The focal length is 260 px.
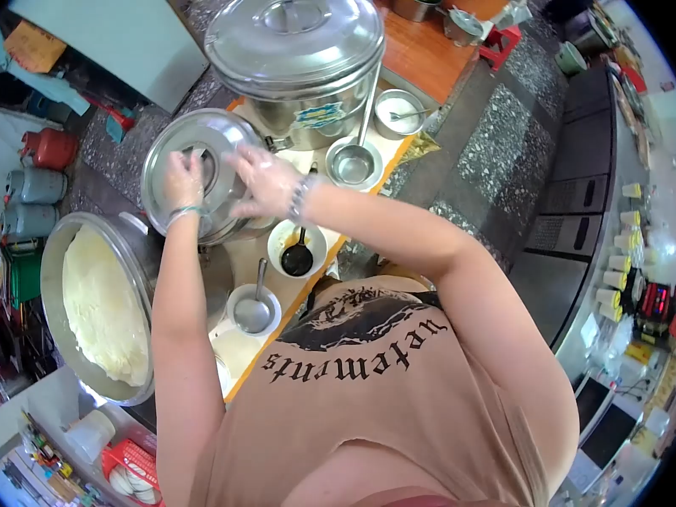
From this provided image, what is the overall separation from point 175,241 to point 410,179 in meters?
1.338

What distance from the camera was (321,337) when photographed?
0.273 m

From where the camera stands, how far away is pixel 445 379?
183mm

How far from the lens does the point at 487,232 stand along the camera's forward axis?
4.800ft

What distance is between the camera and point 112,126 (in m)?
1.165

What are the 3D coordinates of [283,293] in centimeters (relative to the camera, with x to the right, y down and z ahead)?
(-18.2, 13.4, 86.0)

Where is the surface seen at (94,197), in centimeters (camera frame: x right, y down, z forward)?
(-184.5, -44.9, 128.9)

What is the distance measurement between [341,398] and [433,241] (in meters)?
0.192

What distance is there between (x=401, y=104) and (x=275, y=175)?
2.059 feet

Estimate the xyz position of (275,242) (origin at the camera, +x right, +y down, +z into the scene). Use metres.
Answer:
(-0.185, -0.033, 0.760)

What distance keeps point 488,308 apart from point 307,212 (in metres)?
0.243

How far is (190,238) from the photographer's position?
0.348m

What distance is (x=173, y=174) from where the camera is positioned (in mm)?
362

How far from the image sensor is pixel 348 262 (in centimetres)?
142.5

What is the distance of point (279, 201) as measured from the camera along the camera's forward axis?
335 millimetres

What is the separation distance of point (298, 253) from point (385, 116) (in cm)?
51.9

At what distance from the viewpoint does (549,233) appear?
1152 mm

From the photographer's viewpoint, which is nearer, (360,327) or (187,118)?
(360,327)

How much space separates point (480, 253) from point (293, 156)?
0.680m
